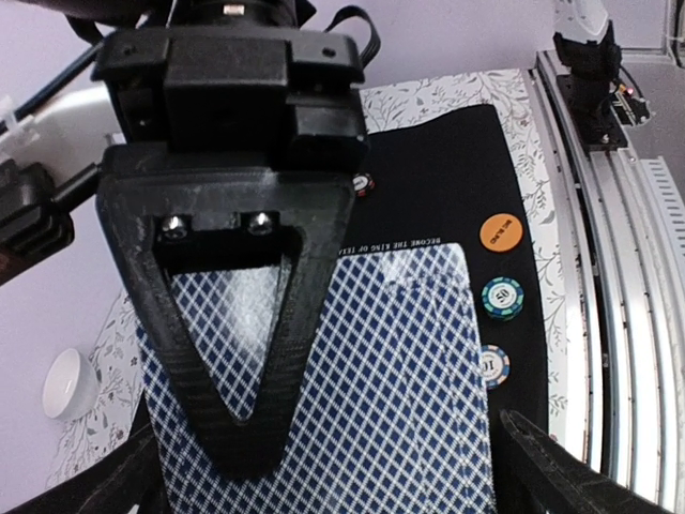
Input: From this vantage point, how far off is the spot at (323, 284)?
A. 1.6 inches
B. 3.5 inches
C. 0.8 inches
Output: B
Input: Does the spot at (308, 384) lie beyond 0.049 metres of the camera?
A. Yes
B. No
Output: A
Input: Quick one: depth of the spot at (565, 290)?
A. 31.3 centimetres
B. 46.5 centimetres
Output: A
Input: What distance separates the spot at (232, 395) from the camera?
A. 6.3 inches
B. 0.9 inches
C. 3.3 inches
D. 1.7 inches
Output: C
